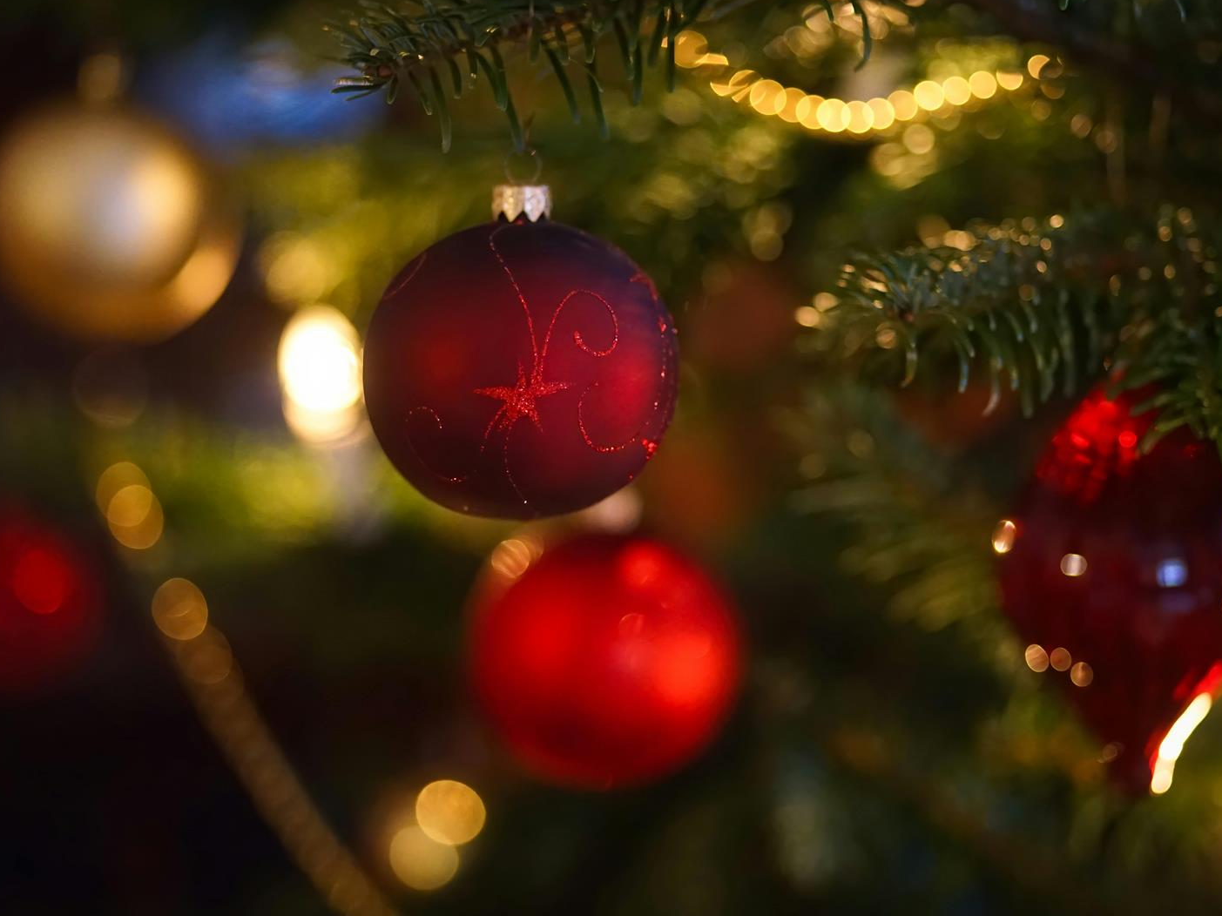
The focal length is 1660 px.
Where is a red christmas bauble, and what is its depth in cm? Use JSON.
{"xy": [1133, 582], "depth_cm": 39.7}
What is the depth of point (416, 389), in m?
0.37
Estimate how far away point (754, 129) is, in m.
0.55
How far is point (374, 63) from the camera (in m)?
0.35
